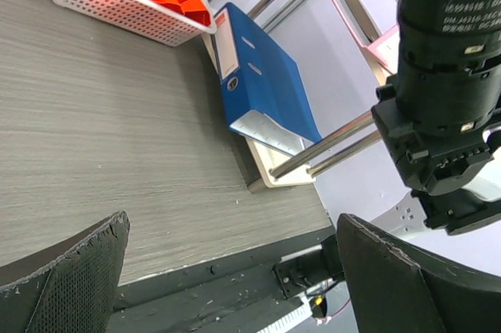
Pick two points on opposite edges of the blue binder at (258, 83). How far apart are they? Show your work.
Actual size ≈ 35.5 cm
Edge pixels: (232, 4), (281, 151)
Apparent size = √((281 - 232)² + (151 - 4)²) = 155 px
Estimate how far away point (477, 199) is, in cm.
41.5
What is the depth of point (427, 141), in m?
0.231
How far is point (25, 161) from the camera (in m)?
0.438
